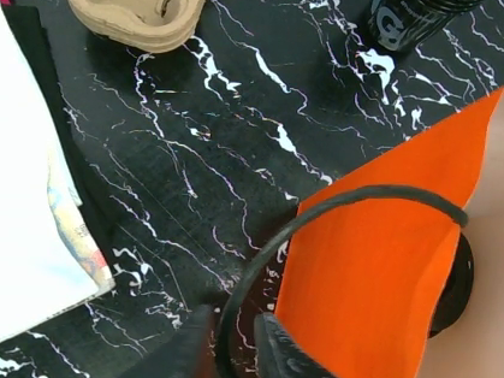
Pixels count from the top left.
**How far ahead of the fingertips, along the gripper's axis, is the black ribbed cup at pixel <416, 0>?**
12.5 in

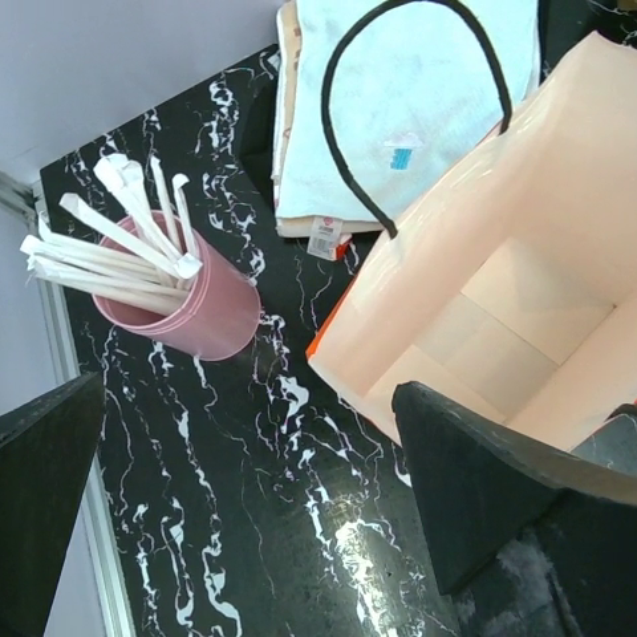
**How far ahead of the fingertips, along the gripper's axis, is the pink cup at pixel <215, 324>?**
8.9 in

